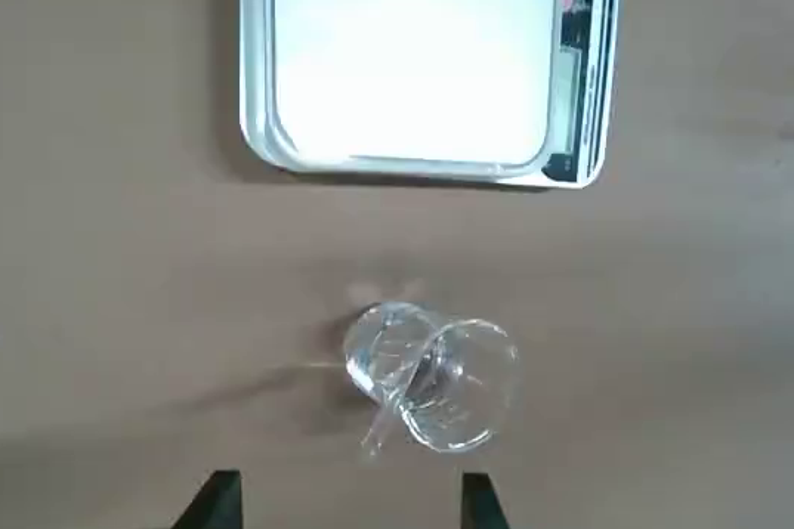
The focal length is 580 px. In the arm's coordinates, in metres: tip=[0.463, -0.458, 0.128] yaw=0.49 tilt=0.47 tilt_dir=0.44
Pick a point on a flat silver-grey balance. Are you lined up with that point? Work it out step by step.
Flat silver-grey balance: pixel (410, 58)
Where the gripper would land: (245, 379)
Gap right in the picture ~ 0.067 m
Gap up in the picture ~ 0.143 m
Picture right, in the arm's axes = (cos(yaw), sin(yaw)) = (cos(0.49), sin(0.49)) = (0.882, 0.471)
Picture up, in the arm's axes = (-sin(yaw), cos(yaw)) = (-0.471, 0.882)
Move = gap right * picture right + gap up * picture up = 0.067 * (0.882, 0.471) + 0.143 * (-0.471, 0.882) = (-0.008, 0.158) m
Target = tip + move = (0.463, -0.458) + (-0.008, 0.158) = (0.455, -0.300) m
Length of the move = sqrt((-0.008)**2 + 0.158**2) = 0.158 m
Lined up (within 0.02 m)? 0.158 >= 0.02, so no
